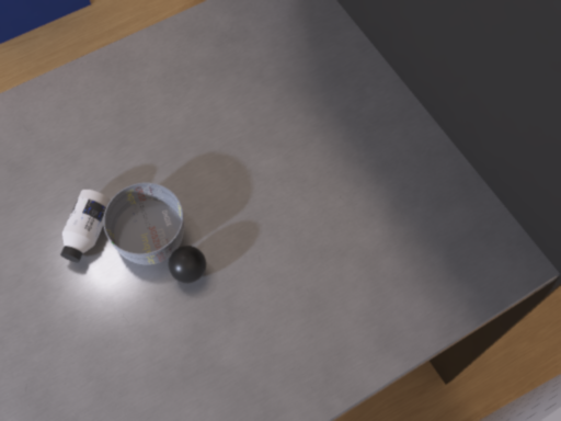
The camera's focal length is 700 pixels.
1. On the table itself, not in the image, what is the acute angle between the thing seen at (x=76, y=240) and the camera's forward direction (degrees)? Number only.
15
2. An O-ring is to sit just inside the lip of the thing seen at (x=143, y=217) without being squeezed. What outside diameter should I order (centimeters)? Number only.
11.5
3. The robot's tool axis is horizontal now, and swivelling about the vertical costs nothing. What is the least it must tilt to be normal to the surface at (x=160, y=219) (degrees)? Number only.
90
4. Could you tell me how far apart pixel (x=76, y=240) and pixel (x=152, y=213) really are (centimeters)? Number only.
12.6
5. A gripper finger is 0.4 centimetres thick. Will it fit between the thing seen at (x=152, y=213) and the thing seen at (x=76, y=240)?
yes
